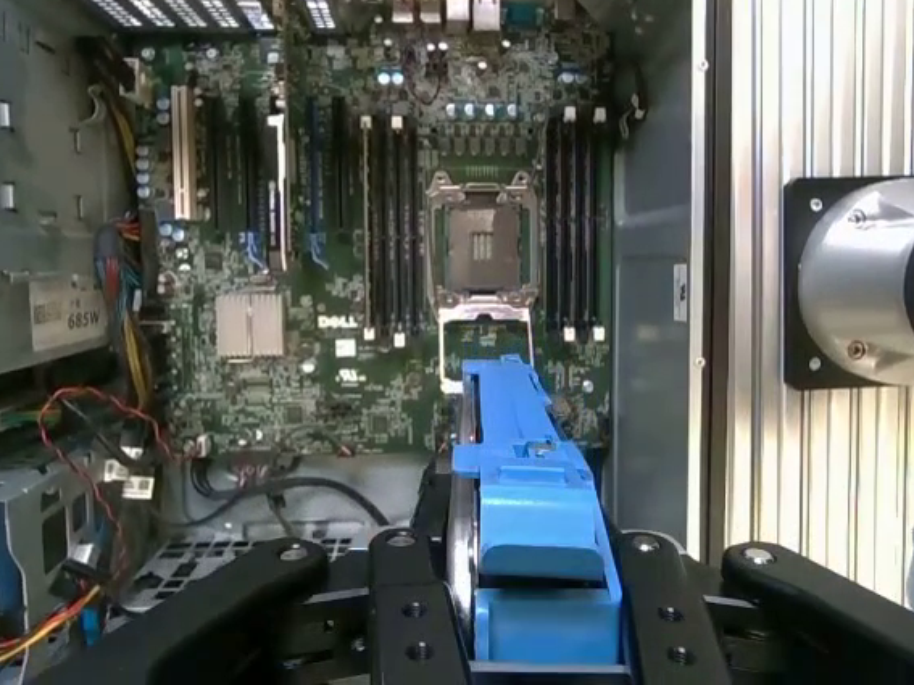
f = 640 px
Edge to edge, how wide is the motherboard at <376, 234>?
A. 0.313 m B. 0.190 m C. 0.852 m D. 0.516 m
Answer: A. 0.313 m
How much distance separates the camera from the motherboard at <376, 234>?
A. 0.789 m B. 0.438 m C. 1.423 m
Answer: B. 0.438 m
